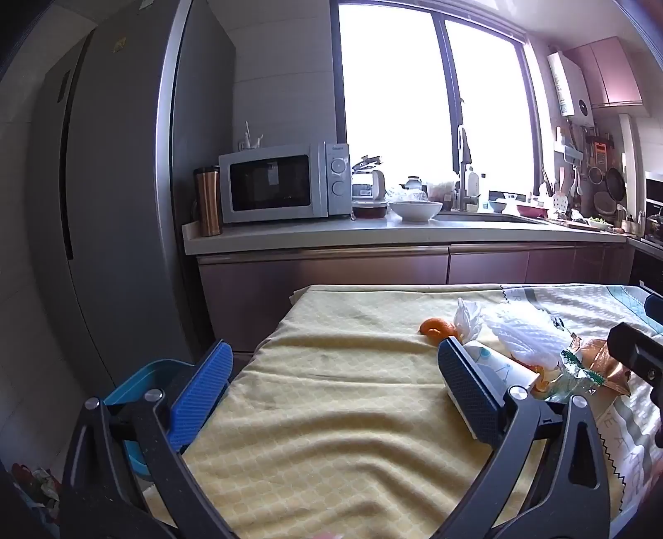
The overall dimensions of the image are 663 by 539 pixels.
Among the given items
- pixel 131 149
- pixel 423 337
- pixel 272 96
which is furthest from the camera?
pixel 272 96

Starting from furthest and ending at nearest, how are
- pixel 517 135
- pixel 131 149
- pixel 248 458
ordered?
pixel 517 135, pixel 131 149, pixel 248 458

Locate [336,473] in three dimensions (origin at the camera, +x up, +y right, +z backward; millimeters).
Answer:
(-152, 2, -144)

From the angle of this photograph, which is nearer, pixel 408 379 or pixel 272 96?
pixel 408 379

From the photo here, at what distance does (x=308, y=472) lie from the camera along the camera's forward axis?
0.145 m

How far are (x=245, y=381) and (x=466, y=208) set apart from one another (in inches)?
48.27

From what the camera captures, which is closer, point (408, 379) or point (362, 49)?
point (408, 379)

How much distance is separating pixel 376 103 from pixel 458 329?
1289 millimetres

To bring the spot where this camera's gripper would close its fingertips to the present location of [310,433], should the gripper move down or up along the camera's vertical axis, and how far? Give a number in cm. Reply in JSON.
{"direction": "down", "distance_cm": 10.3}

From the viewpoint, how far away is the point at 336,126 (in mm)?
1089

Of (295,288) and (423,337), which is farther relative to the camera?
(295,288)

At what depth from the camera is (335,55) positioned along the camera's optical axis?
101.8 cm

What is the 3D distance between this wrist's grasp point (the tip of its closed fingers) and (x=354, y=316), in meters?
0.254

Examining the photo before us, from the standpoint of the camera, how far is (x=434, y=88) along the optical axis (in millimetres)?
1109

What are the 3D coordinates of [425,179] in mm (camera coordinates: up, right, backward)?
(433, 446, -1140)

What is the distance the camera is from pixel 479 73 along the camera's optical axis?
106.2 cm

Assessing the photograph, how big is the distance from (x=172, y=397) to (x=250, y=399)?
183 mm

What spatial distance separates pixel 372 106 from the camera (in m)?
1.149

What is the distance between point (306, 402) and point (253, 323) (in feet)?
1.784

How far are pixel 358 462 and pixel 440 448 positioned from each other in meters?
0.068

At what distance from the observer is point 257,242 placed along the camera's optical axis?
645mm

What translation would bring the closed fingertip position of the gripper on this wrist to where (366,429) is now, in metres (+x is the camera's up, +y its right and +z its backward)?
(-0.102, 0.027, -0.054)

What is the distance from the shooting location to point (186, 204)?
65.9 cm

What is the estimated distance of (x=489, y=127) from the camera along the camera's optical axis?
1.183 metres

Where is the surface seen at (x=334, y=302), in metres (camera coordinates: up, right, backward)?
(-0.058, 0.000, -0.426)

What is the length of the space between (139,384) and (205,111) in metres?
0.882

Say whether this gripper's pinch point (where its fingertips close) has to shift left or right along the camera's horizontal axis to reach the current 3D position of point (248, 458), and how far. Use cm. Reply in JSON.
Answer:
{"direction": "left", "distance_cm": 6.8}
